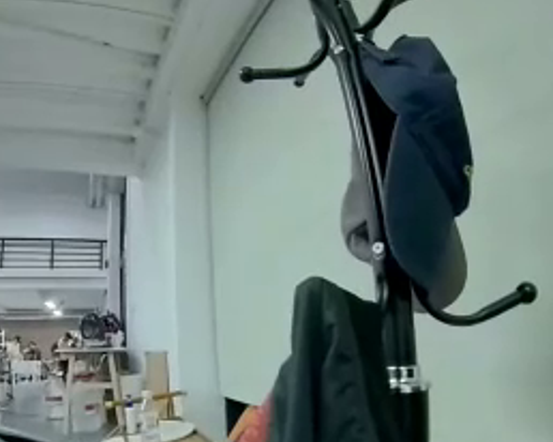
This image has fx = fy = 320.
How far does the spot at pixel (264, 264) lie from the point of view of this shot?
Around 128.7 centimeters.
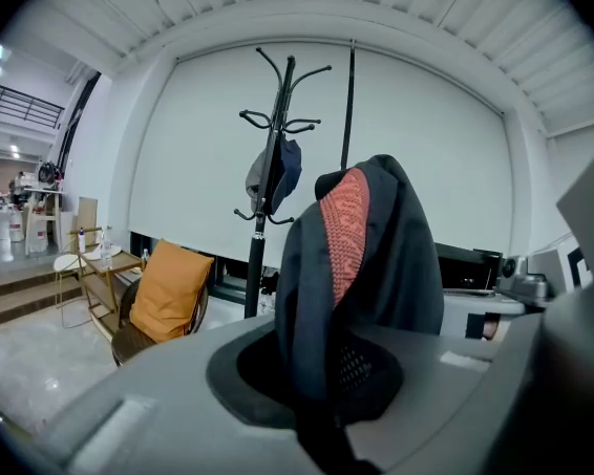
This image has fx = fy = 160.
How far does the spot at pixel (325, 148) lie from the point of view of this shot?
Around 85.9 centimeters.
